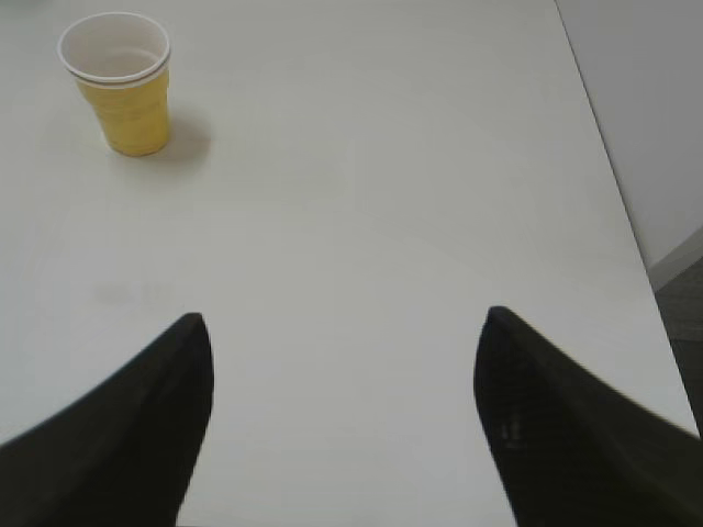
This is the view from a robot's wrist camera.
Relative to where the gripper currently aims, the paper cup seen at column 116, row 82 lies 14.3 cm to the left and 2.3 cm up.
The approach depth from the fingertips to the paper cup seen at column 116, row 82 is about 26.2 cm.
